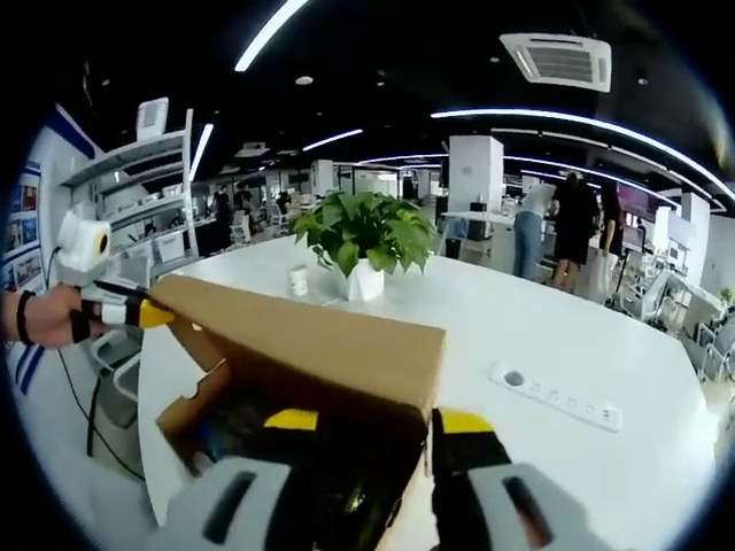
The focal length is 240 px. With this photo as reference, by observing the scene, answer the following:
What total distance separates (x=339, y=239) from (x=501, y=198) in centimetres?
573.4

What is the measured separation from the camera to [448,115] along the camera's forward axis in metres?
3.205

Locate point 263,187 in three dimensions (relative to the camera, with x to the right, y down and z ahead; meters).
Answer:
(-2.947, -2.776, 5.289)

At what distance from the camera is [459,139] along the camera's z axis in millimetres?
4486

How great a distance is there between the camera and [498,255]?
9.544 ft

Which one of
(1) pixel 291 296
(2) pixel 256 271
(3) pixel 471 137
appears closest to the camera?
(1) pixel 291 296

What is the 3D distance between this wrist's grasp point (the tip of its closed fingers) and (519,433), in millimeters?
283

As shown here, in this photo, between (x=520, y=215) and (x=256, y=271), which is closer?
(x=256, y=271)

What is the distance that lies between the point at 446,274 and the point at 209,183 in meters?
6.408

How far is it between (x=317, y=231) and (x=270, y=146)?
5995 mm

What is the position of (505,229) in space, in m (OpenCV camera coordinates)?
(1.640, -0.851, 2.713)

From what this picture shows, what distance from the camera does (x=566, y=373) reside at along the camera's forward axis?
1.179ft

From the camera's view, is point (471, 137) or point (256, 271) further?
point (471, 137)

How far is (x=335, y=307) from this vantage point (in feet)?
2.099

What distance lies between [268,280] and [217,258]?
676 mm

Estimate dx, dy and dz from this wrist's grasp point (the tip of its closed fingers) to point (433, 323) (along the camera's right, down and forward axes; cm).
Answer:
(12.1, 1.1, 43.6)

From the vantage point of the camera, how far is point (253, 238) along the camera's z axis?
4.468m

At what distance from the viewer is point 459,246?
3990 mm

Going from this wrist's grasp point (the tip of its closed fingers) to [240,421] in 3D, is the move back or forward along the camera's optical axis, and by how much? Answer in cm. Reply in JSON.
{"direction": "forward", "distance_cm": 12.4}

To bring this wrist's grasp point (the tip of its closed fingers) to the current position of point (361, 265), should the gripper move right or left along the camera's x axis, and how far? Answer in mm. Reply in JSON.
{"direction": "left", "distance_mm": 54}

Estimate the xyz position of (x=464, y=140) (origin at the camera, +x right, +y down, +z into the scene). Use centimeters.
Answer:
(197.3, -353.3, 444.3)

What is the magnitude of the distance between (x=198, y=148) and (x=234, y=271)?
14.536 feet

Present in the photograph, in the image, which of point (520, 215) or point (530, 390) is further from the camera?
point (520, 215)

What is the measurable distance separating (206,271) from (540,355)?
1.361m

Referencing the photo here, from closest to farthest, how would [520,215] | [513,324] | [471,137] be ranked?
1. [513,324]
2. [520,215]
3. [471,137]

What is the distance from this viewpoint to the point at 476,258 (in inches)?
151.38

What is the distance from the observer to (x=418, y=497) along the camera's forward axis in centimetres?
20.4
